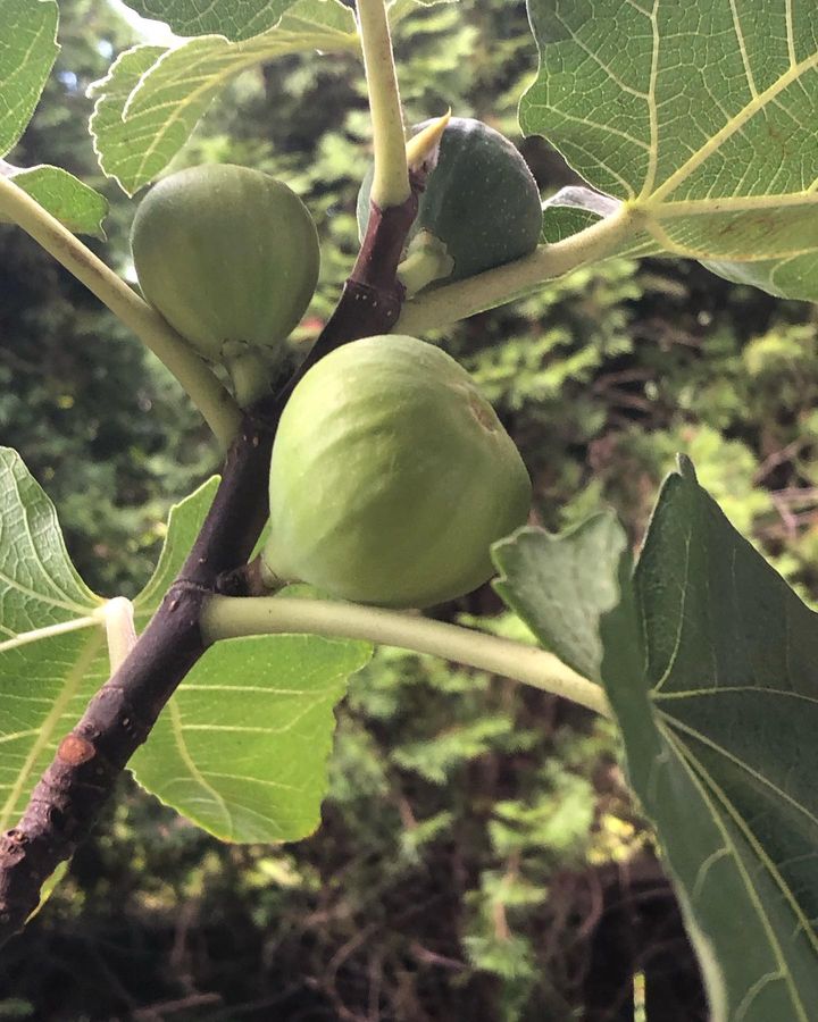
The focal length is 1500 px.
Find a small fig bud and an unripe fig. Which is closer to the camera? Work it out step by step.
Small fig bud: pixel (469, 206), depth ~ 26.7 cm
Unripe fig: pixel (390, 478), depth ~ 22.7 cm
Compare the depths: 22.7 < 26.7
Closer: unripe fig
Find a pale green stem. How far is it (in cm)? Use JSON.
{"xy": [399, 634], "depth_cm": 22.5}
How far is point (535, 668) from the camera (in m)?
0.22
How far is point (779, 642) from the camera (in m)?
0.23
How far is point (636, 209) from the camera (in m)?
0.28
